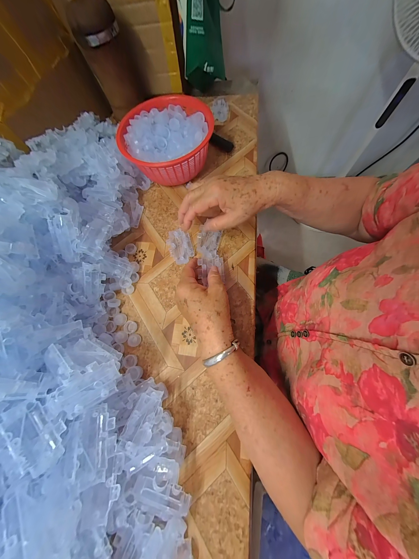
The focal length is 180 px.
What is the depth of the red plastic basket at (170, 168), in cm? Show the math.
Edges: (116, 132), (212, 132)
Actual size ≈ 20.6 cm
Size in pixels = 212 − 116 = 96 px
Distance from the camera = focal length × actual size / size in pixels = 180 × 20.6 / 96 = 38.6 cm
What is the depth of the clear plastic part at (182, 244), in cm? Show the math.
Edges: (174, 230), (186, 263)
Actual size ≈ 6.9 cm
Size in pixels = √((186 − 174)² + (263 − 230)²) = 35 px
Distance from the camera = focal length × actual size / size in pixels = 180 × 6.9 / 35 = 35.5 cm
